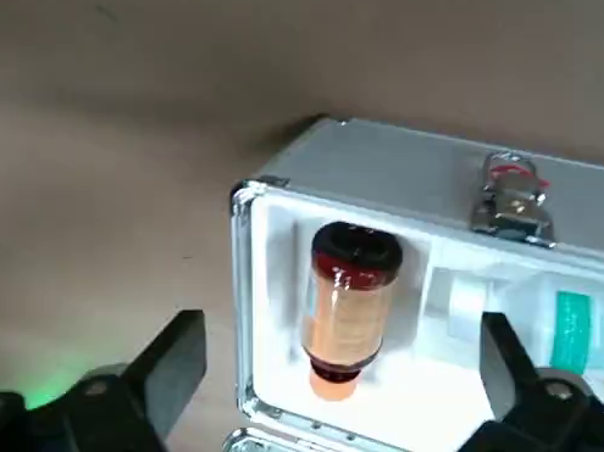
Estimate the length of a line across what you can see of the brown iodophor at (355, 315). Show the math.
Physical size ≈ 3.8 cm
Endpoints: (309, 304), (385, 323)
Apparent size = √((385 - 309)² + (323 - 304)²) = 78 px
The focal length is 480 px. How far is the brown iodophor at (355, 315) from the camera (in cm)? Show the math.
Depth = focal length × physical size / apparent size = 480 × 3.8 / 78 = 23.4 cm
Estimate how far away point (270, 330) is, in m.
0.254
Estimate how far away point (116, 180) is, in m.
0.394
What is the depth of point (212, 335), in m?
0.436
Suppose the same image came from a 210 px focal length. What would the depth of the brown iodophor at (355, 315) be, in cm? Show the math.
Depth = focal length × physical size / apparent size = 210 × 3.8 / 78 = 10.2 cm
